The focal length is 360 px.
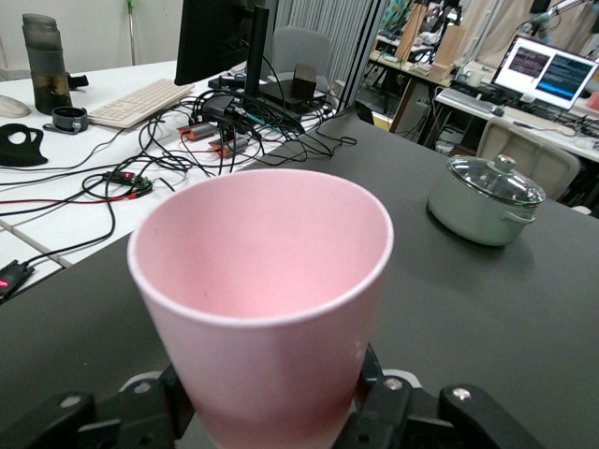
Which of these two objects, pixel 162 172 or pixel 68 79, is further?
pixel 68 79

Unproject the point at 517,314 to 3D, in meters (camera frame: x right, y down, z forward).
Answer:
(0.429, 0.172, 0.719)

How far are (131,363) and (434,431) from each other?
0.449 meters

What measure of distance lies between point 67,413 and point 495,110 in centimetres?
254.7

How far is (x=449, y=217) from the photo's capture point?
0.887 metres

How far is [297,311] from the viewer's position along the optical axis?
15.3 cm

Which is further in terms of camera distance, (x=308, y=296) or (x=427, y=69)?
(x=427, y=69)

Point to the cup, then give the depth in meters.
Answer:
[262,281], 0.147 meters

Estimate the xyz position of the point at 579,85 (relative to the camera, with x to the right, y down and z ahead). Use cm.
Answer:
(173.2, -89.4, 224.8)

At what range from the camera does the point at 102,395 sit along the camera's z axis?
0.418m

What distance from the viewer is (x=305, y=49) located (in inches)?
86.53

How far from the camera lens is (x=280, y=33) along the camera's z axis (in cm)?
206.8

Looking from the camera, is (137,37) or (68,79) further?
(137,37)

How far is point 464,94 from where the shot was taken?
242.8 cm

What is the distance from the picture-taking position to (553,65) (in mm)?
2236

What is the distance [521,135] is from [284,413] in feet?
5.654

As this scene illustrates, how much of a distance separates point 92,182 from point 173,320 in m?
0.766

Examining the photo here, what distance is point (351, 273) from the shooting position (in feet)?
0.427
